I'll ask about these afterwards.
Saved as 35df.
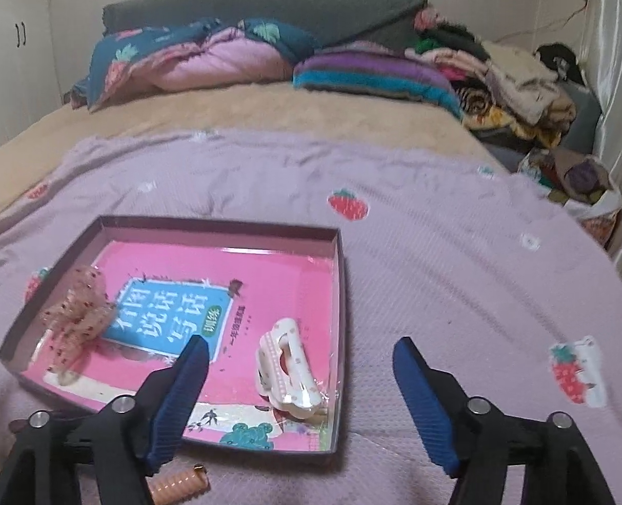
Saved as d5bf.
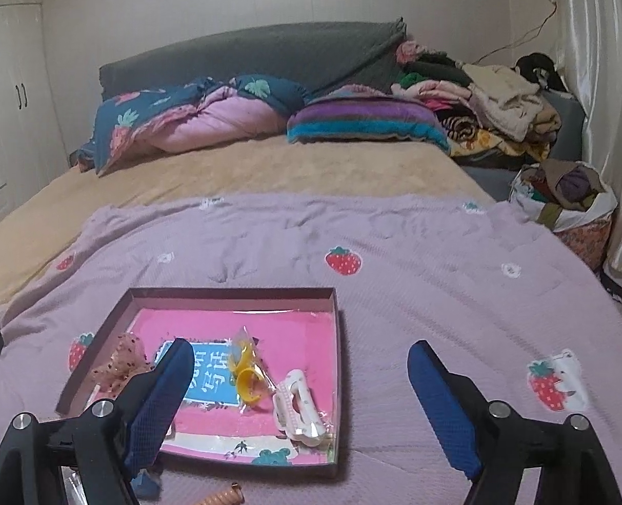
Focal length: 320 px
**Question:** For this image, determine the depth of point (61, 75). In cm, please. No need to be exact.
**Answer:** 173

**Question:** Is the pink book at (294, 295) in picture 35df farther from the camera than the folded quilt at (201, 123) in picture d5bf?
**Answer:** No.

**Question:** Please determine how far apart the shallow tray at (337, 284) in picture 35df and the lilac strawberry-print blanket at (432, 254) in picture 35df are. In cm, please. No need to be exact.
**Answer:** 14

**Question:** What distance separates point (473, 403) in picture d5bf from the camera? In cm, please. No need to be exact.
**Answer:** 7

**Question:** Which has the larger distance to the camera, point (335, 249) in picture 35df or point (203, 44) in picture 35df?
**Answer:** point (203, 44) in picture 35df

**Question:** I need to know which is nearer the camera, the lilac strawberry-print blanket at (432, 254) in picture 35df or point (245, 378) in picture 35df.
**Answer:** point (245, 378) in picture 35df

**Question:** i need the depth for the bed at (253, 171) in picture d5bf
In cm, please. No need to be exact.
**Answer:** 91

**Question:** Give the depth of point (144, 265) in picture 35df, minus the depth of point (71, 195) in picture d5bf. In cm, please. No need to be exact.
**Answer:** -69

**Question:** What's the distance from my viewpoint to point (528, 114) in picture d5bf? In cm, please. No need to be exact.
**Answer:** 122

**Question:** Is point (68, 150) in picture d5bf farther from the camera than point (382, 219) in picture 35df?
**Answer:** Yes.

